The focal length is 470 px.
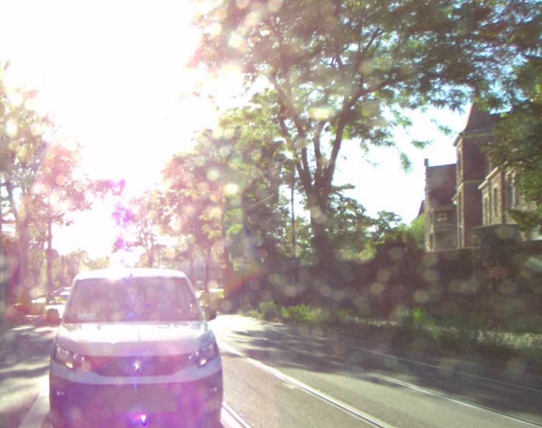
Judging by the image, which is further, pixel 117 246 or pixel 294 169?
pixel 117 246

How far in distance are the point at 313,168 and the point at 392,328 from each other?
5742 mm

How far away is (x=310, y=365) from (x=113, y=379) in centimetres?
660

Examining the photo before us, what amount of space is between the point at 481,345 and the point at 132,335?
7.84 metres

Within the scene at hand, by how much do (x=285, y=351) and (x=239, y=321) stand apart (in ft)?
28.8

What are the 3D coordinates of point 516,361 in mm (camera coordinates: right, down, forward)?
(4158, 2730, 9838)

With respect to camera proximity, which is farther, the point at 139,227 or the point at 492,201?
the point at 139,227

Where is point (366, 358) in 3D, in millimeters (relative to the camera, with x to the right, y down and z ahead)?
(1920, 3192, 10986)

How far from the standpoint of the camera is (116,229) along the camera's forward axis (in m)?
69.7

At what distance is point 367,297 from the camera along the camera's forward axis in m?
20.6

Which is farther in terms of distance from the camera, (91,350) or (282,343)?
(282,343)

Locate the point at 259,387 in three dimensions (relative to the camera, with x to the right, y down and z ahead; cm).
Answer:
(-22, 275, 744)

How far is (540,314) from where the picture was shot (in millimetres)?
13511

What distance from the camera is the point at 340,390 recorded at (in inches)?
301

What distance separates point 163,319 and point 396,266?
1411 centimetres

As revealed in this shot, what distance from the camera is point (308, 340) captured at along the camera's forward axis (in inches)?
553

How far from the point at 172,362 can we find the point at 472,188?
2582 inches

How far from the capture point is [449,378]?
34.3 ft

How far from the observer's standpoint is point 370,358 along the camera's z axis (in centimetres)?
1104

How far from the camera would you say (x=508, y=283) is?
14.4 metres

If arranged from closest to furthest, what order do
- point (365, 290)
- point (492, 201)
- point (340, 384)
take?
point (340, 384)
point (365, 290)
point (492, 201)

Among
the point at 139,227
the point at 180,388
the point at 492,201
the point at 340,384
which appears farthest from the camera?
the point at 139,227

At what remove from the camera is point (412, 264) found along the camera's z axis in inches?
713
